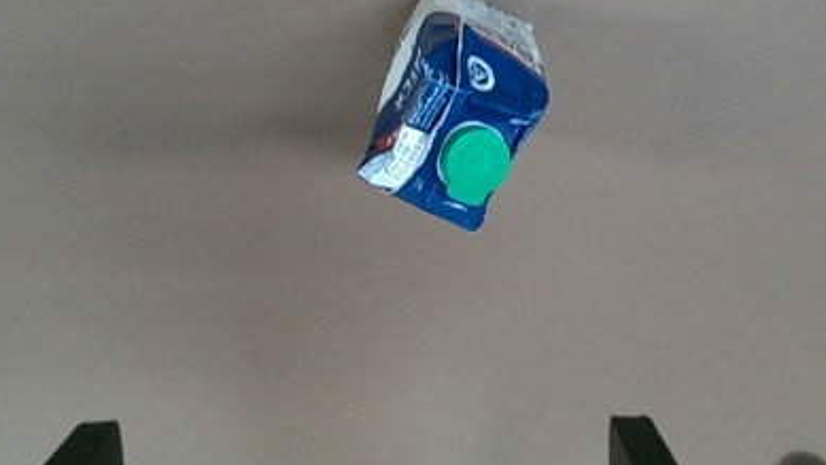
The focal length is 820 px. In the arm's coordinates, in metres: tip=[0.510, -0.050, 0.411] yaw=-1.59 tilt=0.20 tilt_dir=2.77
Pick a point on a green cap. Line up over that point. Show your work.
Green cap: at (474, 156)
Going straight down, the gripper lands at: (425, 122)
Error right in the picture ~ 0.021 m
Error up in the picture ~ -0.017 m
Picture right, in the arm's axes = (cos(yaw), sin(yaw)) = (cos(-1.59), sin(-1.59)) = (-0.019, -1.000)
Picture up, in the arm's axes = (-sin(yaw), cos(yaw)) = (1.000, -0.019)
Move = error right * picture right + error up * picture up = 0.021 * (-0.019, -1.000) + (-0.017) * (1.000, -0.019) = (-0.017, -0.021) m
Goal = tip + move = (0.510, -0.050) + (-0.017, -0.021) = (0.493, -0.071) m
Length of the move = sqrt((-0.017)**2 + (-0.021)**2) = 0.027 m
Lined up already (within 0.02 m)? 0.027 >= 0.02, so no
